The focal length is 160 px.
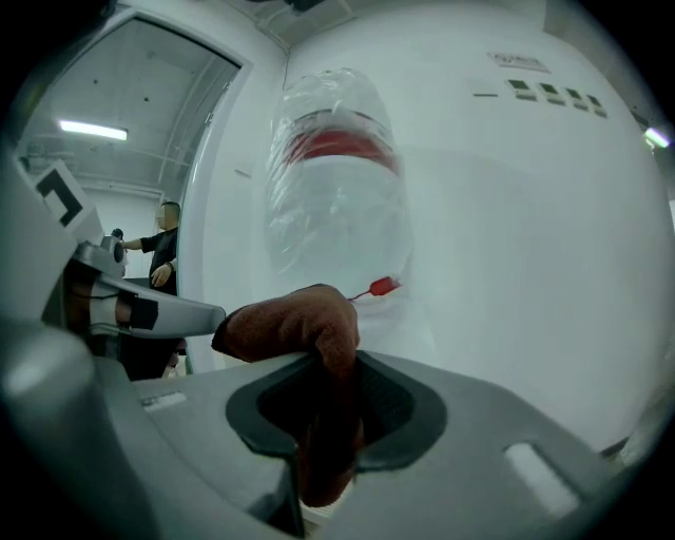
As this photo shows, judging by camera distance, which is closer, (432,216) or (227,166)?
(432,216)

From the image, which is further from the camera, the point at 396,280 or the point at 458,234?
the point at 458,234

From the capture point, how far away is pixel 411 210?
343 mm

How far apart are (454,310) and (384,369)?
32.0 centimetres

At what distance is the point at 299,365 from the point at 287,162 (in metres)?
0.24

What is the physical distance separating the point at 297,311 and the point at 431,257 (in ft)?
1.07

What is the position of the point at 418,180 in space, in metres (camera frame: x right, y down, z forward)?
(0.192, -0.219, 0.330)

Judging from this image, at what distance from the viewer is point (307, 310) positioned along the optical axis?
106mm

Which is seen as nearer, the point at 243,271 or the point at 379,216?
the point at 379,216

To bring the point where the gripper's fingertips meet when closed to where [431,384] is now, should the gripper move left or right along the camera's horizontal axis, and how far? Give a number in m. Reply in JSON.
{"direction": "right", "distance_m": 0.048}

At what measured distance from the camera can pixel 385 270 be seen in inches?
8.21

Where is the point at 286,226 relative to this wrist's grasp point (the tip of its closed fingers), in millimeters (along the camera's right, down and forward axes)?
(-59, -111, 86)

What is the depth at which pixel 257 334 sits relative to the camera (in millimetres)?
107

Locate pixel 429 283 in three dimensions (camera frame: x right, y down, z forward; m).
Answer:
(0.203, 0.025, 0.327)

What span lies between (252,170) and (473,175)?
88.1cm

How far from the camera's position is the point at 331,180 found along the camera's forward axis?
0.17 meters

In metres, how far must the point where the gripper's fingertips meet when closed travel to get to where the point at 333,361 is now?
0.02

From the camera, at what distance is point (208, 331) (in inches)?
4.30

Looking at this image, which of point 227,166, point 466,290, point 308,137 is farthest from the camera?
point 227,166

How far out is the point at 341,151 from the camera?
0.17 m

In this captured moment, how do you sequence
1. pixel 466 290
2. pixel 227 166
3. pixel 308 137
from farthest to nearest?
pixel 227 166 > pixel 466 290 > pixel 308 137

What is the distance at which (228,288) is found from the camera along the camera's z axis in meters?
0.59

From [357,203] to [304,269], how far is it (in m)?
0.10

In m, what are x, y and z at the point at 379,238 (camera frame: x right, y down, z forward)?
(0.051, -0.042, 0.196)

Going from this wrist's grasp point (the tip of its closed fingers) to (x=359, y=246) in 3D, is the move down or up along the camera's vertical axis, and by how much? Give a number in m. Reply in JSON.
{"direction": "up", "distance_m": 0.084}

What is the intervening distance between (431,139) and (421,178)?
0.12 m

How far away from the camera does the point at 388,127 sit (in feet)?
0.71
